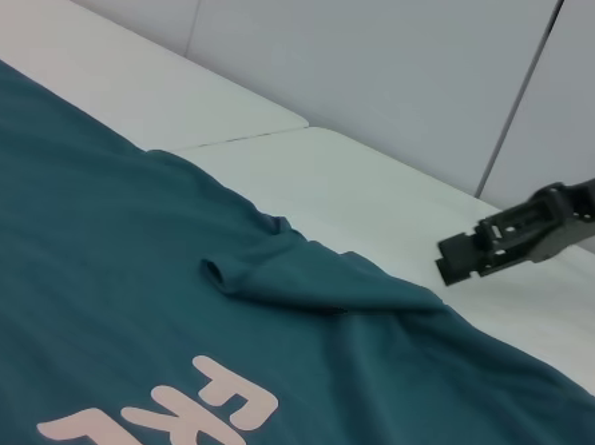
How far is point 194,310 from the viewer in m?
0.429

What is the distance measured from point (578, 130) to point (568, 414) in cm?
41.3

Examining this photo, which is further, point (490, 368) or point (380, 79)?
point (380, 79)

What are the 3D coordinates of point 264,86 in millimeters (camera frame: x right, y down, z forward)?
(-38, -155, 917)

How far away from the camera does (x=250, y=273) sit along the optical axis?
46.1cm

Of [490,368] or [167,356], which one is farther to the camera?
[490,368]

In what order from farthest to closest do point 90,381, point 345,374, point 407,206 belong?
point 407,206 → point 345,374 → point 90,381

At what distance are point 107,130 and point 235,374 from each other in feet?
0.981

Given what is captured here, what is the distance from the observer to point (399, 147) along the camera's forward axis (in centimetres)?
85.8

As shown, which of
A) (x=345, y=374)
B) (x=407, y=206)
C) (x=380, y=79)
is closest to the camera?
(x=345, y=374)

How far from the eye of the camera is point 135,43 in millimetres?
934

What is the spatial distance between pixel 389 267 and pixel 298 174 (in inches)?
6.24

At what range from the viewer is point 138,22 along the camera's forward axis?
0.980 meters

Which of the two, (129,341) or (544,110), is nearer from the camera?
(129,341)

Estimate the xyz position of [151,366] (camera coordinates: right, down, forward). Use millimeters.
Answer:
(-66, 65, 372)

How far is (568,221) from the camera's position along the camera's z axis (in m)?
0.505

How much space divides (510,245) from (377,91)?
0.368m

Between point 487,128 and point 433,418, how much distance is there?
0.466 meters

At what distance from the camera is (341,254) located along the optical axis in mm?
564

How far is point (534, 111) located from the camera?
79.2 centimetres

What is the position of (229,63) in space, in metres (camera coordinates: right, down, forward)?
(-0.078, -0.183, 0.934)

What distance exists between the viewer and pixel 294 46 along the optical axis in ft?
2.917

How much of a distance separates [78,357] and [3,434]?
2.40 inches
